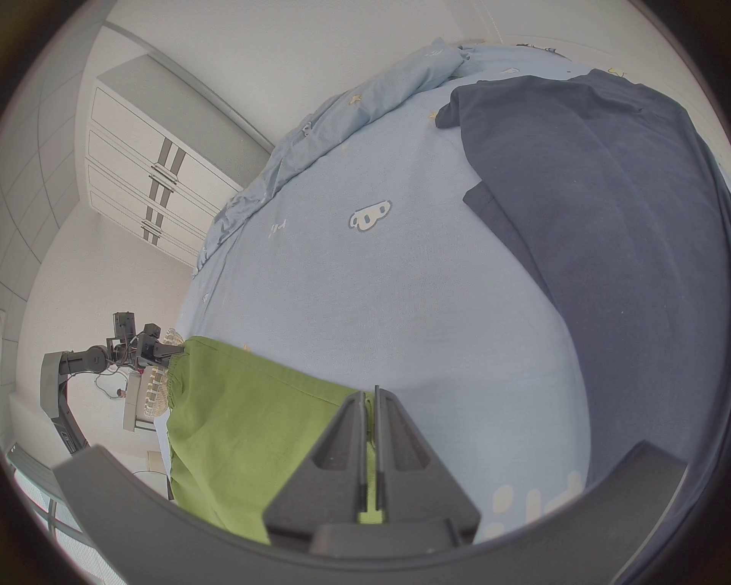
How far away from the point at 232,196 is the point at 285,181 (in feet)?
3.297

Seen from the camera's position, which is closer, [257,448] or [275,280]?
[257,448]

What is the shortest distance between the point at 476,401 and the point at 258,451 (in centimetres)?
16.4

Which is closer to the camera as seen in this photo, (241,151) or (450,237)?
(450,237)

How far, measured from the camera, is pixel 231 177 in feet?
3.256

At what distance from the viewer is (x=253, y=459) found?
117 millimetres

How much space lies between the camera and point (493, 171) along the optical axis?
0.125 metres

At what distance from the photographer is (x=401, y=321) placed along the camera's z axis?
129 millimetres

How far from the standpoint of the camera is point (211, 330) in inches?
14.12

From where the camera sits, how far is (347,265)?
18.4 cm

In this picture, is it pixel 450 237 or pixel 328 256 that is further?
pixel 328 256

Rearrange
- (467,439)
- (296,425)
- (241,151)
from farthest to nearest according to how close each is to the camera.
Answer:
1. (241,151)
2. (296,425)
3. (467,439)

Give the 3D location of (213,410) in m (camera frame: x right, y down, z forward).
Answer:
(-0.179, 0.138, 0.176)

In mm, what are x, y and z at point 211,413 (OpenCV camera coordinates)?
(-180, 141, 173)

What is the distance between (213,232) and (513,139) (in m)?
1.067

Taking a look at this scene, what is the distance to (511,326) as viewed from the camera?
9.0cm

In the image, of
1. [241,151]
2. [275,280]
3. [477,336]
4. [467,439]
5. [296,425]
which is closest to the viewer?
[467,439]

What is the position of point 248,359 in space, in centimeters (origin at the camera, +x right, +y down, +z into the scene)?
(-13.2, 7.5, 19.8)

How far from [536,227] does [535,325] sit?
59 mm

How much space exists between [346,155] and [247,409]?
1.375 feet

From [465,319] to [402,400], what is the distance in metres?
0.060

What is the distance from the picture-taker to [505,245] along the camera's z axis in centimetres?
10.8

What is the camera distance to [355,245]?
0.624 feet
